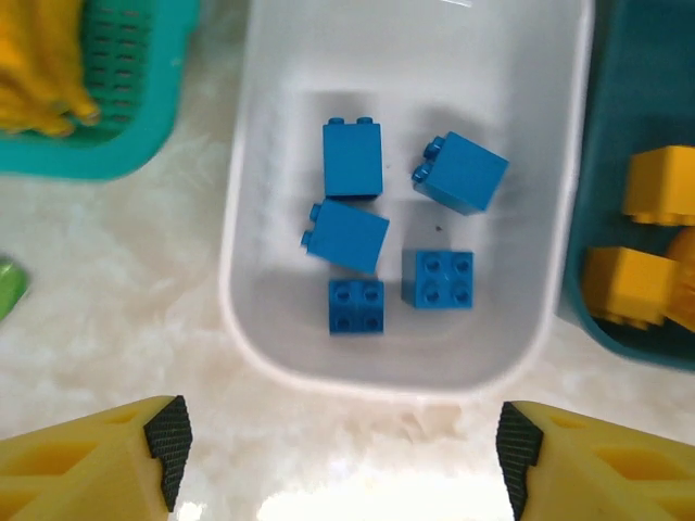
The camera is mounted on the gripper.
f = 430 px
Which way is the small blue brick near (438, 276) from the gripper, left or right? right
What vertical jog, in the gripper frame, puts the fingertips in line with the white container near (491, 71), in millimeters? 64 up
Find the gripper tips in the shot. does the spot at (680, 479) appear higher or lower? Lower
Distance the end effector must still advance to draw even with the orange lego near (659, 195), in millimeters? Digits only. 172
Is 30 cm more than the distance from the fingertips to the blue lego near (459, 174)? Yes
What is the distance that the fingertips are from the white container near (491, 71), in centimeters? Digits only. 24.8
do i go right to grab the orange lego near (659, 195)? Yes
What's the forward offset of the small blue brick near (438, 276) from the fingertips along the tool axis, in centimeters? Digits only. 13.5
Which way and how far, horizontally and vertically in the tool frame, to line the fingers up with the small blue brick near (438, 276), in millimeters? 51 to the right and 35 down
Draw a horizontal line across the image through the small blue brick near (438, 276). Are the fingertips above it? No
